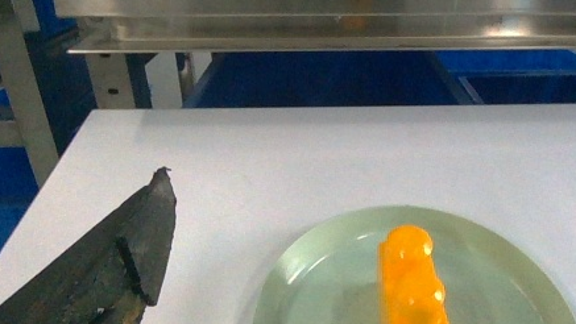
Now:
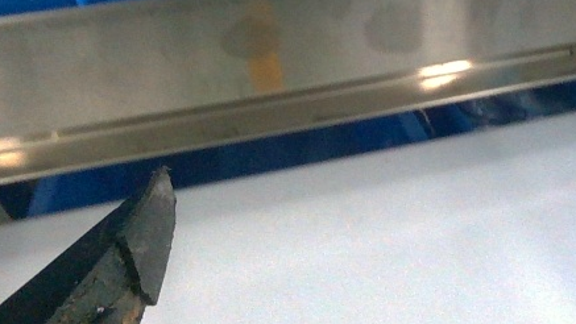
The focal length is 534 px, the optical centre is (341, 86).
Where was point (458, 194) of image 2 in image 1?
[500, 133]
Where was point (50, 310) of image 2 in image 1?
on the gripper
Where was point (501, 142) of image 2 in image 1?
[541, 110]
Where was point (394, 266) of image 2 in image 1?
[444, 163]
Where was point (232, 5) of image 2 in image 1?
out of view
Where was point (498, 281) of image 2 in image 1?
[525, 182]
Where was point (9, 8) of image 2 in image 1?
out of view
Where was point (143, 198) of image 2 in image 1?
on the gripper
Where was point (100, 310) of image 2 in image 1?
on the gripper
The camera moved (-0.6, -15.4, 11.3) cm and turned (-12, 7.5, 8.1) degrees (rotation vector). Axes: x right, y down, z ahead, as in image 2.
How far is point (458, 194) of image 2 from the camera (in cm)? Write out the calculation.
Match in image 1: (500, 133)
Lens distortion: small
Without the rotation = (500, 133) rotated by (12, -7.5, -8.1) degrees = (424, 4)
Parallax in y = 4 - 194 = -190 px
Pixels from centre = 4 - 86 = -82 px
Depth = (focal length * move down - pixels from centre * move ahead) / parallax = (534 * (-15.4) - (-82) * 11.3) / (-190) = (-8223.6 - (-926.6)) / (-190) = -7297 / (-190) = 38.4 cm
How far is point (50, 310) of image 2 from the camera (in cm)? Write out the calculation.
Match in image 1: it moves with the camera, so can't triangulate
Estimated depth: about 6.7 cm
